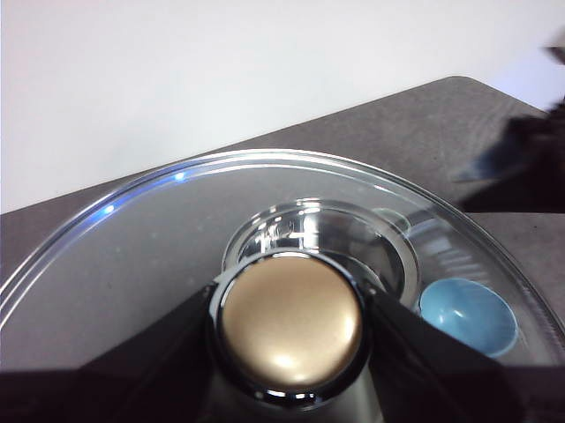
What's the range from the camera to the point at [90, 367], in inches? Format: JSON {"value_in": 3.0}
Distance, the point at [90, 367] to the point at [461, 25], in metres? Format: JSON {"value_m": 1.202}
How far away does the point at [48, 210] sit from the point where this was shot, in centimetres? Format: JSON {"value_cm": 79.1}
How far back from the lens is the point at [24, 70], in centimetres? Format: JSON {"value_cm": 66.3}
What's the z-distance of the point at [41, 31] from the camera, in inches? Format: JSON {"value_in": 25.2}
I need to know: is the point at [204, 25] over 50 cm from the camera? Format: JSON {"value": true}
